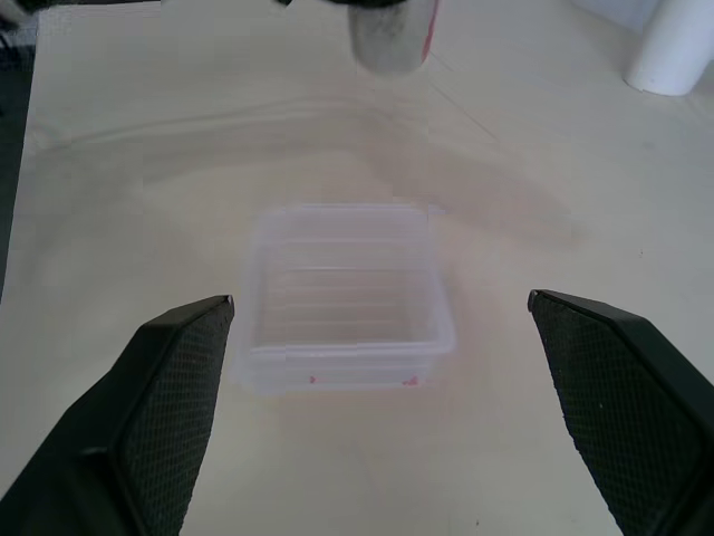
Input: In three-dimensional space, how far apart are the spot at (182, 337) and the spot at (475, 141)?
Output: 14.8 inches
Input: I'd like the distance from the camera to the spot at (142, 327).
Output: 2.9 inches
Input: Find the depth of the spot at (221, 302).
Output: 3.8 inches
Input: Which lies at a shorter distance from the camera: the spot at (592, 412) or the spot at (475, 141)?
Output: the spot at (592, 412)
